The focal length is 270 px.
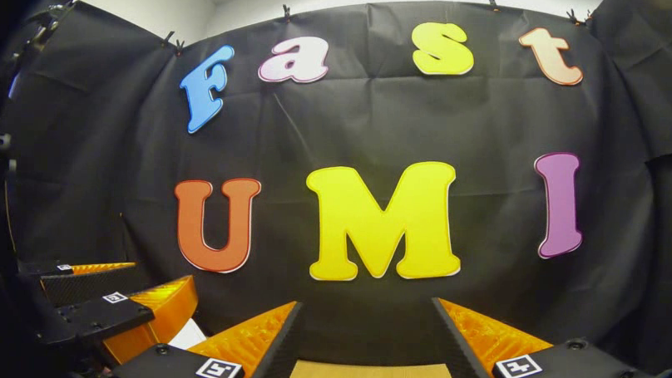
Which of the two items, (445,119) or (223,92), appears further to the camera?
(223,92)

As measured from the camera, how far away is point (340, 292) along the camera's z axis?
22.82 inches

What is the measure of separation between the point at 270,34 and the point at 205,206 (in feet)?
2.433

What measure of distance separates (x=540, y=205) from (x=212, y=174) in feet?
2.918

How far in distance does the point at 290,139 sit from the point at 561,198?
745 mm

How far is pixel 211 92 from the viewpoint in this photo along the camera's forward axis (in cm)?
81.5

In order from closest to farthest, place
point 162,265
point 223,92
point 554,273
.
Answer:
point 554,273, point 162,265, point 223,92

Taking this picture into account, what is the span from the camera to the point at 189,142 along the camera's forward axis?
0.779 metres

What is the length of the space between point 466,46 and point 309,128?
62.1cm

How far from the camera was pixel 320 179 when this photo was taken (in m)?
0.635

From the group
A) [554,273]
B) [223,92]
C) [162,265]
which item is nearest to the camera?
[554,273]

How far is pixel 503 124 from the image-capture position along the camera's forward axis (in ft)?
1.964

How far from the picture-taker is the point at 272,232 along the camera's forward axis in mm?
638

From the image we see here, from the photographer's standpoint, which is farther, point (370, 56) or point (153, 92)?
point (153, 92)

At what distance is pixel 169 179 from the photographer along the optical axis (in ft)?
2.486

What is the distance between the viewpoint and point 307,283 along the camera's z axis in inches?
23.58

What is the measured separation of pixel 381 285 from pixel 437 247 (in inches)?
6.28

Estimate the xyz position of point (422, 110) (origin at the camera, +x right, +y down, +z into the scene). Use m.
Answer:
(0.223, -0.235, 0.648)

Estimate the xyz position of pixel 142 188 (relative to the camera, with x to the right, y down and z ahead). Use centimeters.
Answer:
(-69.9, 0.1, 76.8)

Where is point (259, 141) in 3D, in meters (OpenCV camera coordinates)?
(-0.213, -0.146, 0.707)

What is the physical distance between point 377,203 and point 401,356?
463 millimetres

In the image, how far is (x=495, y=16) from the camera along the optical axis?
71.6cm

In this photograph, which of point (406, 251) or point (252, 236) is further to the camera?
point (252, 236)
